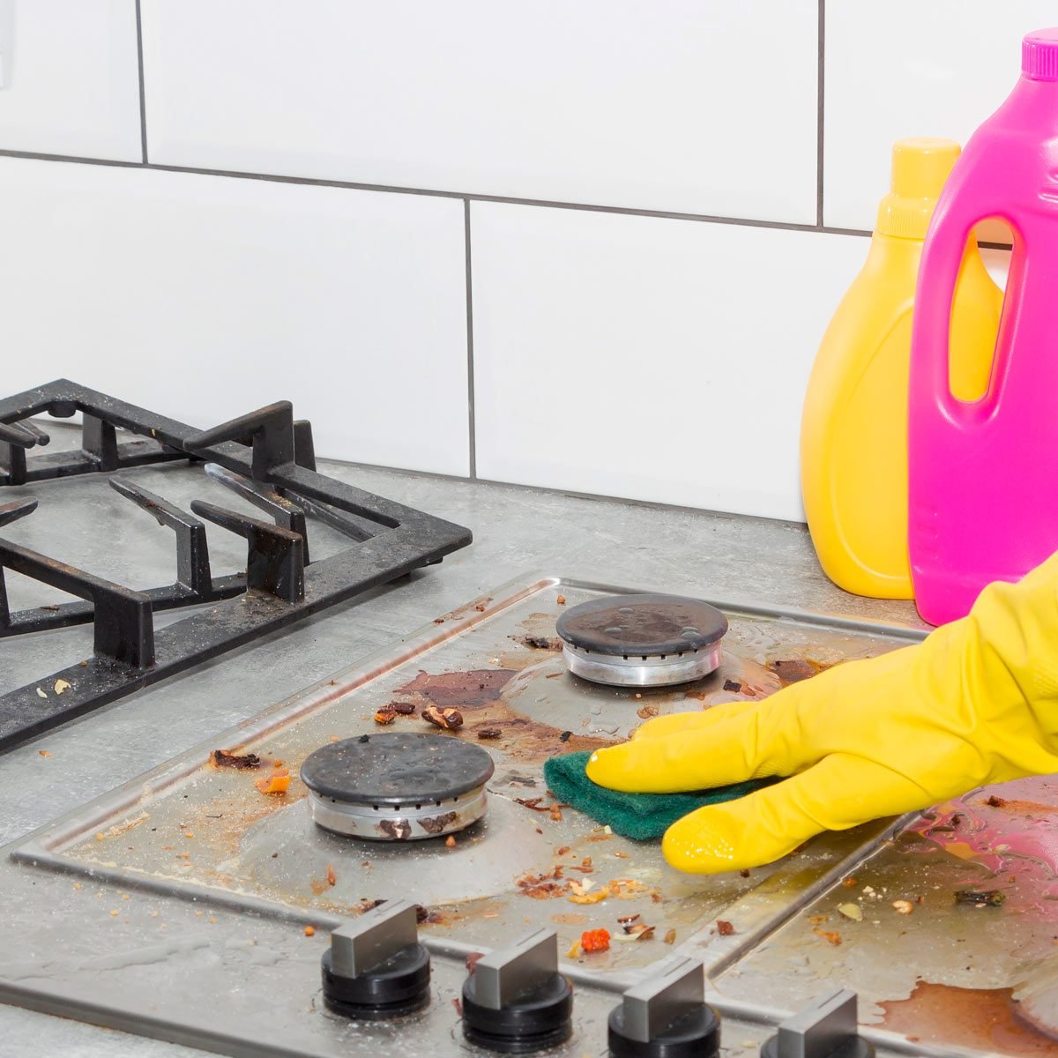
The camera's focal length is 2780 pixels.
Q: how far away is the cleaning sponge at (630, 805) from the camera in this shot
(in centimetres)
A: 133.5 cm or so.
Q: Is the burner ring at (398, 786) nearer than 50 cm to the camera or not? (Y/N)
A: N.
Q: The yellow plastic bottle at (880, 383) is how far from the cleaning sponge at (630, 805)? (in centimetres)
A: I get 37.0 cm.
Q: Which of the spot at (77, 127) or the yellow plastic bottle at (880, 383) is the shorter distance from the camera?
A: the yellow plastic bottle at (880, 383)
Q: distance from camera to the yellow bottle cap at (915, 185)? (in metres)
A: 1.577 m from the camera.
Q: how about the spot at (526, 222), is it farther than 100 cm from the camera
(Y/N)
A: Y.
